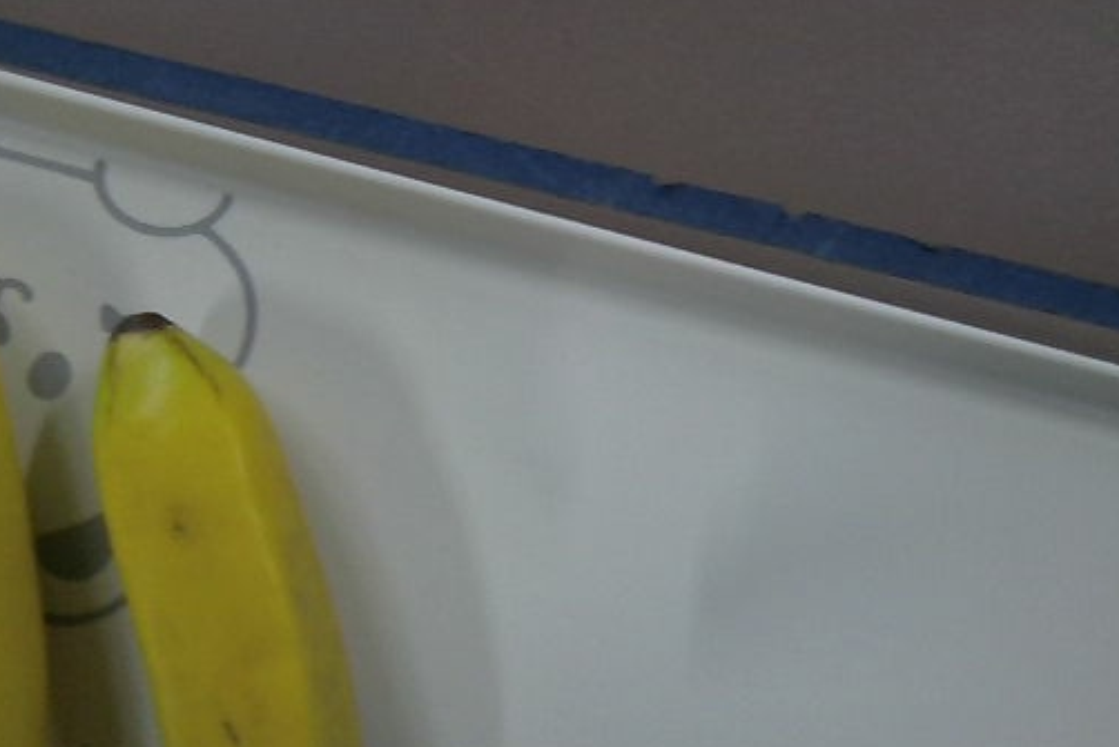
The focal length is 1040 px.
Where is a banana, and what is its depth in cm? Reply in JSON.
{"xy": [224, 574], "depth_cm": 18.8}
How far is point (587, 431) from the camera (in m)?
0.231
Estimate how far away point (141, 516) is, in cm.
19.0
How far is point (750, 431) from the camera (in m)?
0.233
